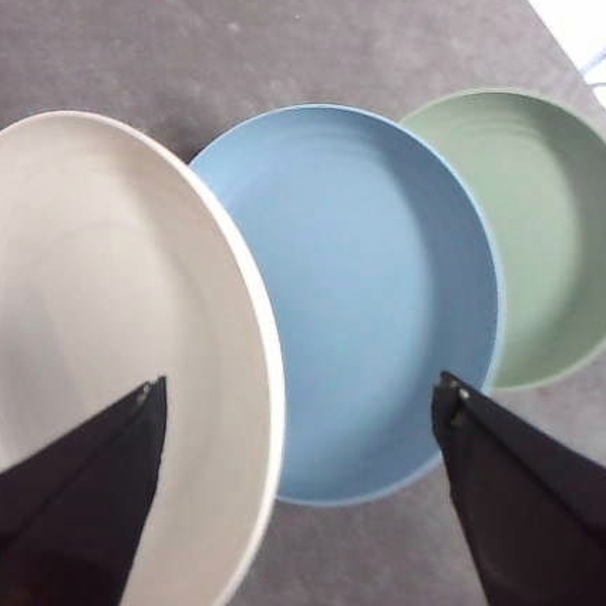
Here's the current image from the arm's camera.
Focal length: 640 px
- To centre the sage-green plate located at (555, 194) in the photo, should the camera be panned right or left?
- Right
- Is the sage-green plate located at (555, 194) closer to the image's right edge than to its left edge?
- Yes
